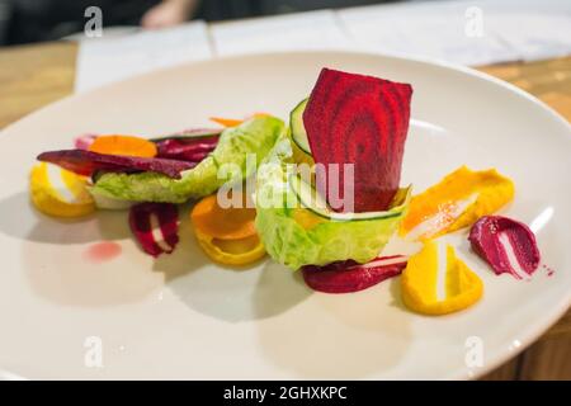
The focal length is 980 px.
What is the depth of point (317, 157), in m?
0.421
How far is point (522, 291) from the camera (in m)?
0.398
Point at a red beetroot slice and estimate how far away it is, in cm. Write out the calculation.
Location: (113, 163)
Opposite edges: (37, 157), (196, 165)
Size in the image = sqrt((196 - 37)^2 + (165 - 157)^2) = 159 px
Actual size ≈ 7.5 cm
Distance from the camera = focal length * actual size / size in the image = 980 * 7.5 / 159 = 46.2 cm
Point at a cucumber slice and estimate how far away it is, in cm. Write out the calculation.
Location: (330, 215)
Opposite edges: (292, 190), (402, 212)
Size in the image = sqrt((402 - 292)^2 + (212 - 190)^2) = 112 px
Actual size ≈ 4.7 cm
Distance from the camera = focal length * actual size / size in the image = 980 * 4.7 / 112 = 41.1 cm
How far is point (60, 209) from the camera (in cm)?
48.2
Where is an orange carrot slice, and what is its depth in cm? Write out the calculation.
Location: (123, 146)
Opposite edges: (91, 144), (155, 149)
Size in the image = sqrt((155 - 91)^2 + (149 - 144)^2) = 64 px
Actual size ≈ 3.3 cm
Distance from the camera = focal length * actual size / size in the image = 980 * 3.3 / 64 = 50.5 cm
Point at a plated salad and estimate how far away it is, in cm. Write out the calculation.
Location: (301, 194)
Opposite edges: (38, 160), (529, 229)
Size in the image = sqrt((529 - 38)^2 + (229 - 160)^2) = 496 px
Actual size ≈ 21.6 cm
Distance from the camera = focal length * actual size / size in the image = 980 * 21.6 / 496 = 42.7 cm
